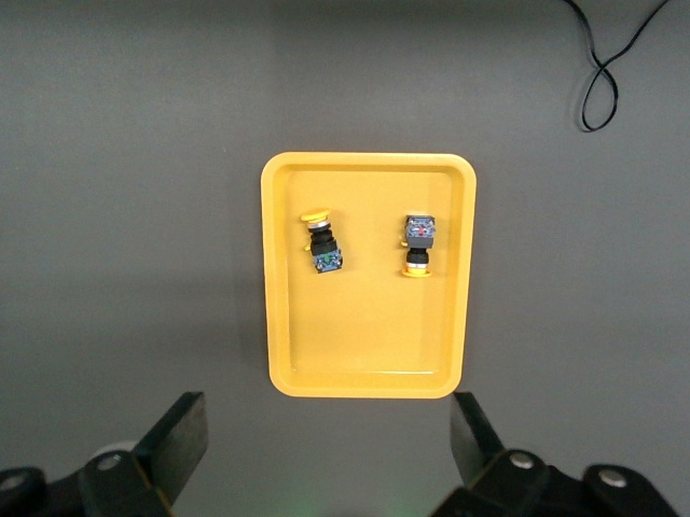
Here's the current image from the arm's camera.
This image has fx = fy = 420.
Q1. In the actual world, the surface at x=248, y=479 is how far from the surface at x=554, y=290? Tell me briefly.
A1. Roughly 54.4 centimetres.

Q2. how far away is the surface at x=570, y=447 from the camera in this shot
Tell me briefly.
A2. Its depth is about 62.7 centimetres.

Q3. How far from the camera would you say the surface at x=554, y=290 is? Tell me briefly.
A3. The depth is 57.0 centimetres.

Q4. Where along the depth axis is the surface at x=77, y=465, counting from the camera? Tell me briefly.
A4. Somewhere near 65.5 centimetres.

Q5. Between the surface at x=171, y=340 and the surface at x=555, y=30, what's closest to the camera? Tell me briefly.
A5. I'd say the surface at x=555, y=30.

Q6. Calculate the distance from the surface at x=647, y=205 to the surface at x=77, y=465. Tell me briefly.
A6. I'd say 91.9 centimetres.

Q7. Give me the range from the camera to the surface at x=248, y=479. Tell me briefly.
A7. It's roughly 65.5 centimetres from the lens.

